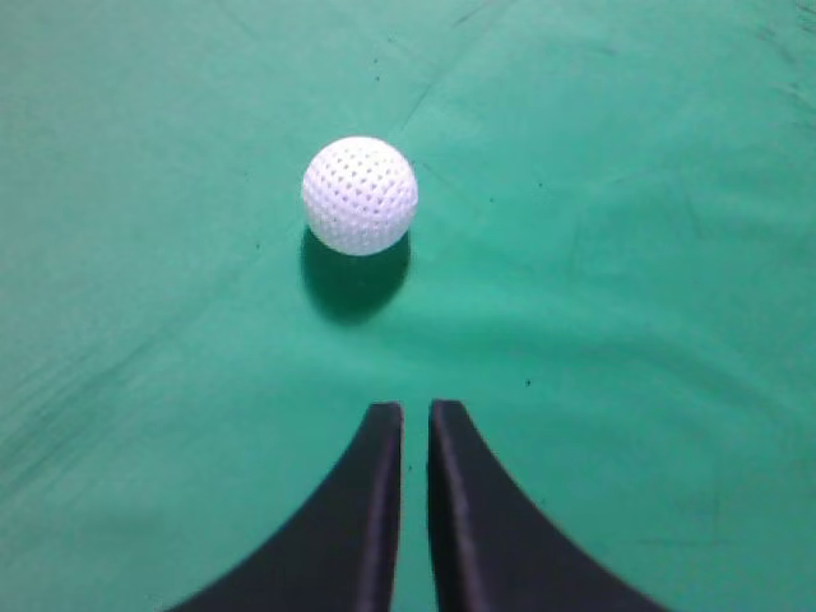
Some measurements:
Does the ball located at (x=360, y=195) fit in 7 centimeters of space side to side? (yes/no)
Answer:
Yes.
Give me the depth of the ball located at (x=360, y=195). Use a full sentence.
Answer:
The distance between the lens and the ball located at (x=360, y=195) is 19.1 centimeters.
